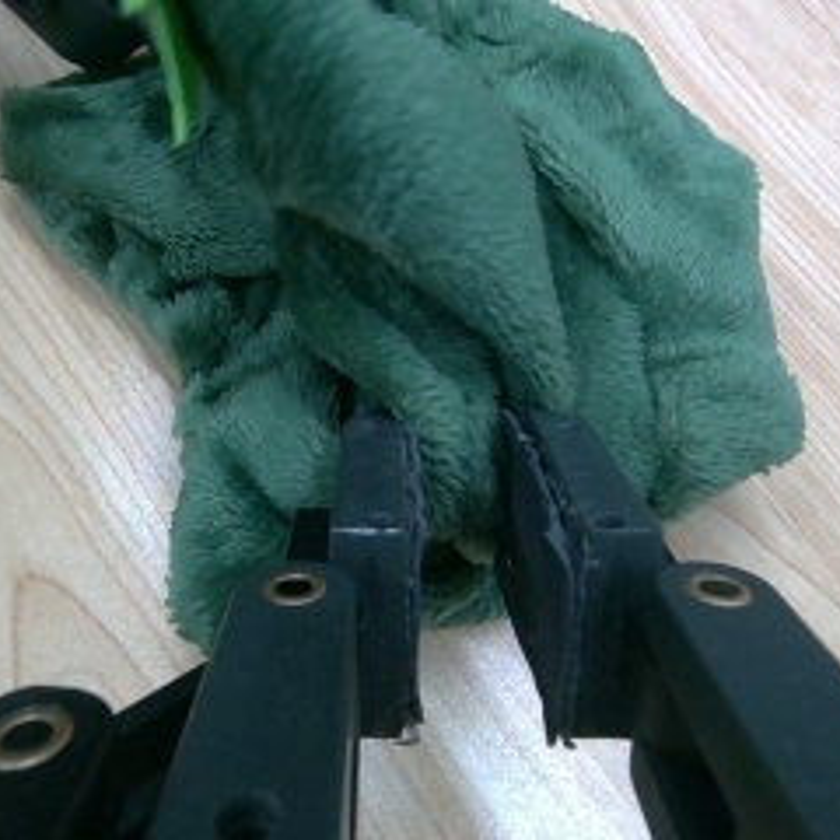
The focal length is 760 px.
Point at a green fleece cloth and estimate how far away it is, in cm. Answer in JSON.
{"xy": [439, 236], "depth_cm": 9.1}
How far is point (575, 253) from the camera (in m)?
0.106
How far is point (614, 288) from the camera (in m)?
0.108
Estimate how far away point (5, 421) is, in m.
0.152
